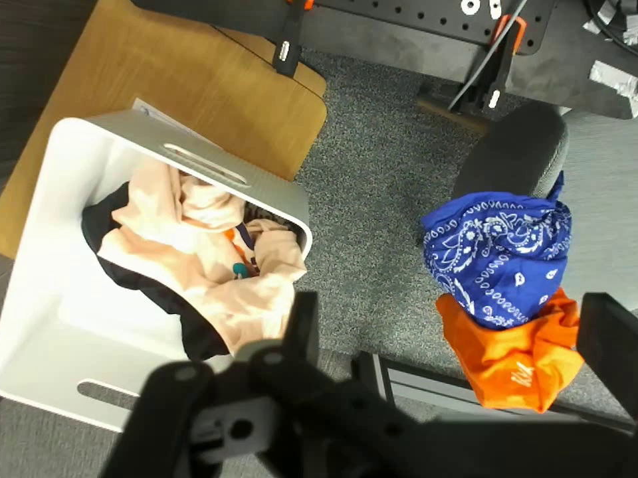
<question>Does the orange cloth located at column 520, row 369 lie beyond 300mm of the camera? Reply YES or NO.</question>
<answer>YES</answer>
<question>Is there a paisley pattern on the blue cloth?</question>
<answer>Yes, the blue cloth has a white paisley pattern.</answer>
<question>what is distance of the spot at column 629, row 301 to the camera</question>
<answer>approx. 968mm</answer>
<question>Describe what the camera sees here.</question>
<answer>The camera looks down past dark gripper parts at a white bin on its side holding peach and black cloth. To the right, a blue patterned cloth and an orange cloth are draped over dark furniture parts. A wooden surface, grey carpet and a dark metal bar with orange-tipped clamps are also in view.</answer>
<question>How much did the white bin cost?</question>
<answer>I can't tell from the photo.</answer>
